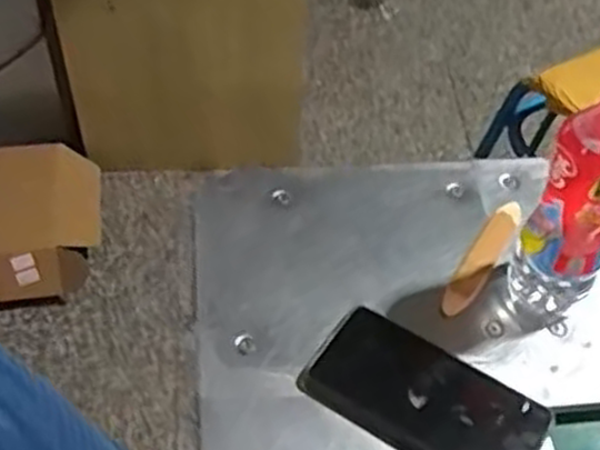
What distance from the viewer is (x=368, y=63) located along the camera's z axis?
1.943 m

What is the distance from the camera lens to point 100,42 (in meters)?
1.442

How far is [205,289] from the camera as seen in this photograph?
64.0cm

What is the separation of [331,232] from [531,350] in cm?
18.4

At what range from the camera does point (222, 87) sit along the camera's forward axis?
63.79 inches

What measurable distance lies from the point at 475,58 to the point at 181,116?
0.708 meters

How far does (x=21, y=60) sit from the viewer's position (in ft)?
4.806

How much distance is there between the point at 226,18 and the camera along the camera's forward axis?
1.461 meters

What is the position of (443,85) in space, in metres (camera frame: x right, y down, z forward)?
(0.325, -0.316, 1.870)

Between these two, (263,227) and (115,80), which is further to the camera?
(115,80)

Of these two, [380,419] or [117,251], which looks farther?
[117,251]

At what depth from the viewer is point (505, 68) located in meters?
1.911

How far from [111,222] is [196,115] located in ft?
0.915

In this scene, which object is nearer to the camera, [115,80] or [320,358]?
[320,358]

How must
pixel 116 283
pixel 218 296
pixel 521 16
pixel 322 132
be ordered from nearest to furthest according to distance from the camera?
pixel 218 296 → pixel 116 283 → pixel 322 132 → pixel 521 16

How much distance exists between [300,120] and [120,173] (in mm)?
373

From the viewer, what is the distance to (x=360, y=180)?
723mm

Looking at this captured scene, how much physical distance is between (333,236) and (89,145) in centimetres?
110.0

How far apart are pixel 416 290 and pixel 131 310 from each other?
880mm

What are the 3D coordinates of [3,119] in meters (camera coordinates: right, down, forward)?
(-0.541, -0.193, 1.588)

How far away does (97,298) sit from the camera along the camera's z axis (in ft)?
4.682

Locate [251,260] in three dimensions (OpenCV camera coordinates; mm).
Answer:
(-38, 28, 660)

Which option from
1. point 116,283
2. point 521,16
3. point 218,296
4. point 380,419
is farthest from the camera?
point 521,16
